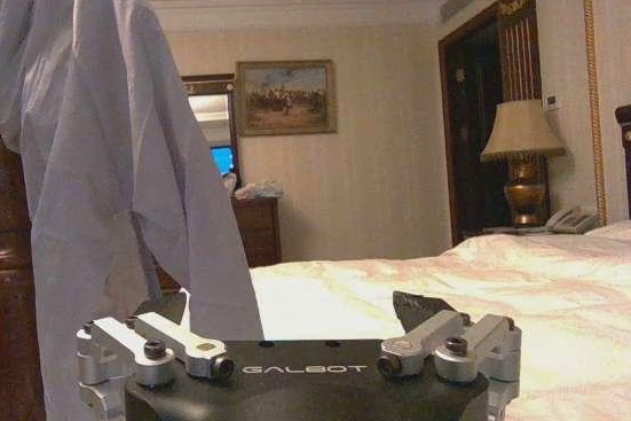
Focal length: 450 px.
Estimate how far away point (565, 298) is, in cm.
101.0
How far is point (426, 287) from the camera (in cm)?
128.8
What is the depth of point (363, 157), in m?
3.900
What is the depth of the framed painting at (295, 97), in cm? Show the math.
Real span: about 84.2 cm
Opposite edges: (237, 99), (335, 96)
Apparent span = sqrt((335 - 237)^2 + (99 - 96)^2) = 98 px
Depth = focal length * real span / apparent span = 450 * 84.2 / 98 = 386.6 cm
